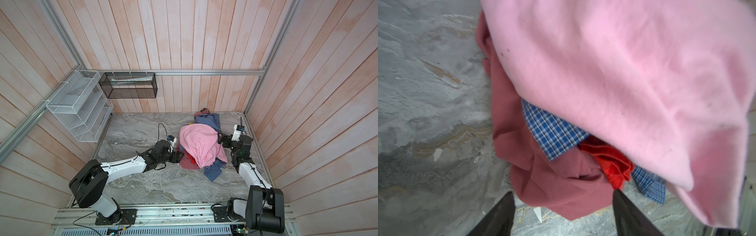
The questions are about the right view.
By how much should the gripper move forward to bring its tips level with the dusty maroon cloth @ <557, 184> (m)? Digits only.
0.032
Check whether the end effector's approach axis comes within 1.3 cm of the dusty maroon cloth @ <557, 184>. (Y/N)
N
